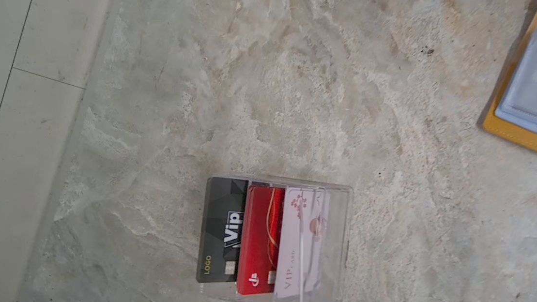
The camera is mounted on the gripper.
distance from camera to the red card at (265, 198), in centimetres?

It's roughly 28 centimetres from the lens.

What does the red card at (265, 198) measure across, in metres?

Maybe 0.03 metres.

